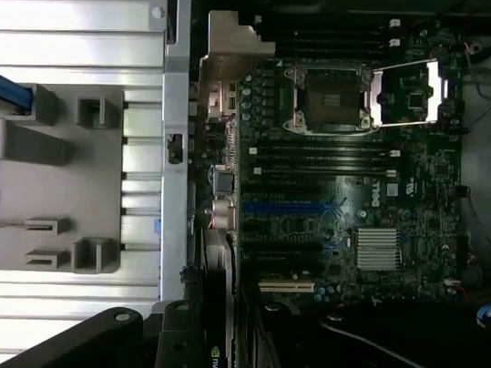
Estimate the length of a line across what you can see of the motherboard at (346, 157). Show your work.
Actual size ≈ 25.6 cm
Edge pixels: (343, 60), (351, 300)
Size in pixels = sqrt((351 - 343)^2 + (300 - 60)^2) = 240 px
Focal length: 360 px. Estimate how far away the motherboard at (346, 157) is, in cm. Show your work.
Depth = focal length * actual size / size in pixels = 360 * 25.6 / 240 = 38.4 cm
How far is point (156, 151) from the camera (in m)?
0.400
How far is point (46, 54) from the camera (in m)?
0.403
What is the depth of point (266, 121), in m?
0.376
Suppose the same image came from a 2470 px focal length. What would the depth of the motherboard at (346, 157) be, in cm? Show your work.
Depth = focal length * actual size / size in pixels = 2470 * 25.6 / 240 = 263.5 cm
